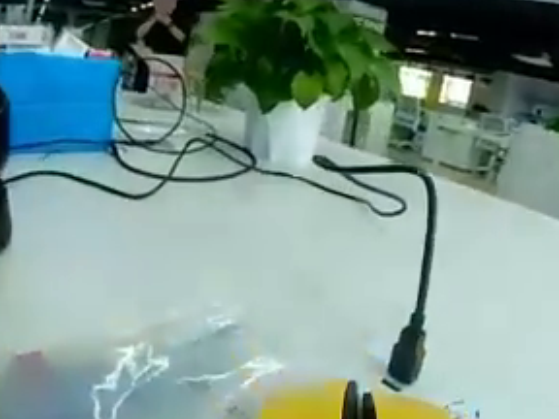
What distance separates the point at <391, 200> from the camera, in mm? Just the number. 582
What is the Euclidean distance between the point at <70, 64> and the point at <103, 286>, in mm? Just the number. 426
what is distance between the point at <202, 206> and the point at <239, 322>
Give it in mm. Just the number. 223
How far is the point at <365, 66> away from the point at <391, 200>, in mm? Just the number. 213
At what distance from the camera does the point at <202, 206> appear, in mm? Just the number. 465
